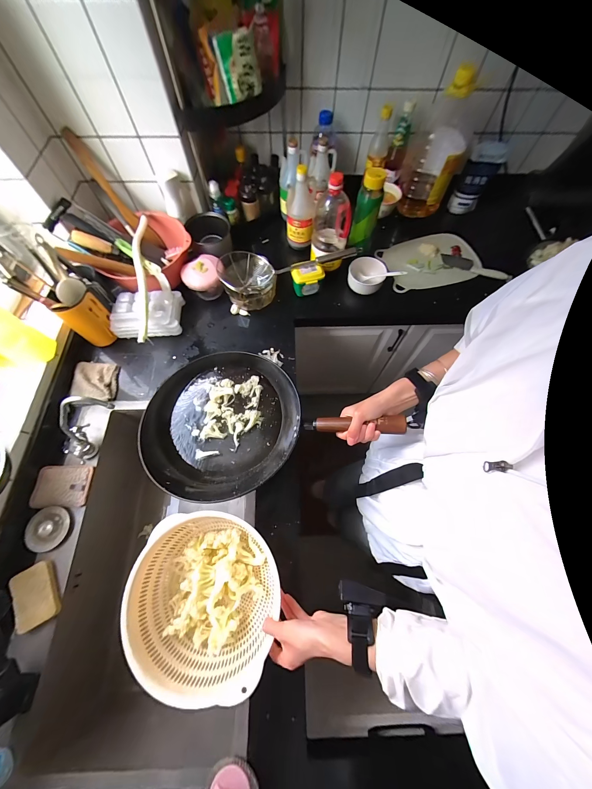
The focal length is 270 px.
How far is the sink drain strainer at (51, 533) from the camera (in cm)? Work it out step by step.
Opposite edges: (24, 530), (71, 530)
Physical span ≈ 10.0 cm
Apparent span = 71 − 24 = 47 px
Depth = focal length × physical span / apparent span = 270 × 10.0 / 47 = 57.4 cm
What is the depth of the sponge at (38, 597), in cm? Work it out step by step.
Opposite edges: (35, 563), (34, 629)
Physical span ≈ 13.0 cm
Apparent span = √((35 − 34)² + (629 − 563)²) = 66 px
Depth = focal length × physical span / apparent span = 270 × 13.0 / 66 = 53.2 cm
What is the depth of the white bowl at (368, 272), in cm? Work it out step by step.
Opposite edges: (347, 272), (387, 272)
Physical span ≈ 12.4 cm
Apparent span = 387 − 347 = 40 px
Depth = focal length × physical span / apparent span = 270 × 12.4 / 40 = 83.7 cm
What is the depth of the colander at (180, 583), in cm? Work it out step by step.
Opposite edges: (199, 511), (199, 710)
Physical span ≈ 36.7 cm
Apparent span = 710 − 511 = 199 px
Depth = focal length × physical span / apparent span = 270 × 36.7 / 199 = 49.8 cm
